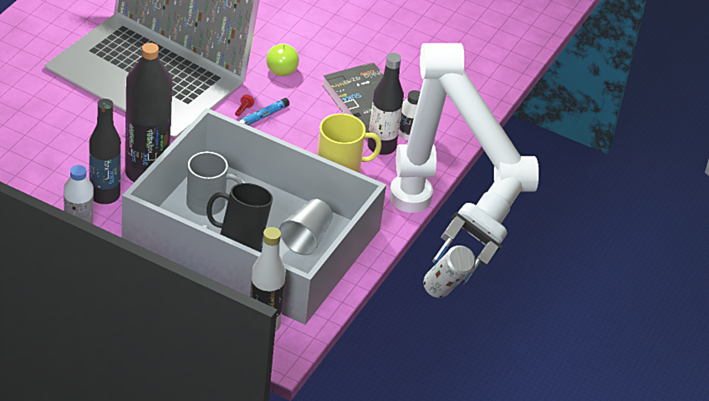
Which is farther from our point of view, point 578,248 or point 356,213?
point 578,248

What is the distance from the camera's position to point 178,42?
4144 millimetres

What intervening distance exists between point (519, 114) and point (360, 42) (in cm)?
112.2

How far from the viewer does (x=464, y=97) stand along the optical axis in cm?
352.6

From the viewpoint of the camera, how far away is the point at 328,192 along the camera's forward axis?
381.3 centimetres

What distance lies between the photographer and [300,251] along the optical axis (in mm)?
3749

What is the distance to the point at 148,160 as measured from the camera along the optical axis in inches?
149.92

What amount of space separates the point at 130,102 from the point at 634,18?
1.645m

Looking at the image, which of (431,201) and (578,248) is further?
(578,248)

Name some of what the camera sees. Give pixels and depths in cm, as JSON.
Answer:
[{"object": "mug", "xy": [345, 141], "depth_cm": 393.9}, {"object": "can", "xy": [449, 271], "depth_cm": 341.0}]

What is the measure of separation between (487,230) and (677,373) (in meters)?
1.320

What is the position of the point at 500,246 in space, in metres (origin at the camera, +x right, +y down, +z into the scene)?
(0.260, 0.081, 3.503)

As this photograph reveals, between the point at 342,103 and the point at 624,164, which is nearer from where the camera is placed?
the point at 342,103

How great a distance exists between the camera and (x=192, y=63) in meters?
4.118

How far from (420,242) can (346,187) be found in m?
1.136

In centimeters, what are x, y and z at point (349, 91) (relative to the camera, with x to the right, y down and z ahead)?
(-1.0, -22.6, 407.1)

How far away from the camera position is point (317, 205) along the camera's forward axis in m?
3.745

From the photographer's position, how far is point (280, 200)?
151.61 inches
